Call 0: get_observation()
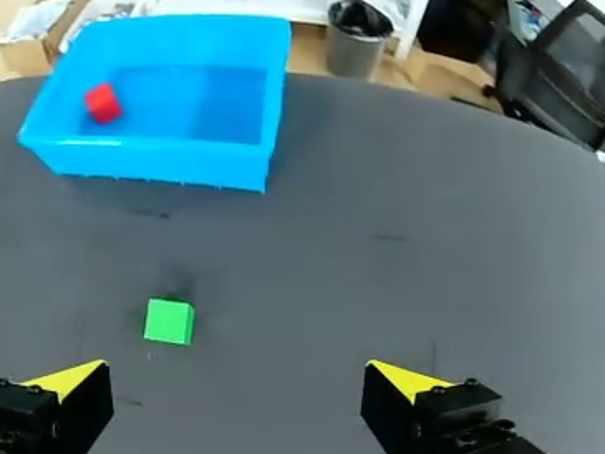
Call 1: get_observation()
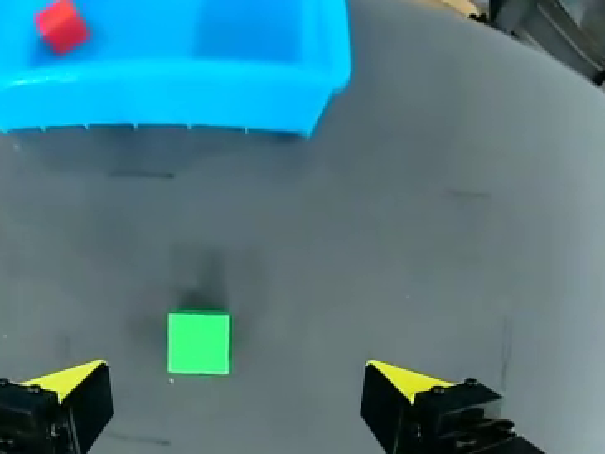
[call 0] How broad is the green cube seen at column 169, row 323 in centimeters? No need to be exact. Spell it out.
Four centimetres
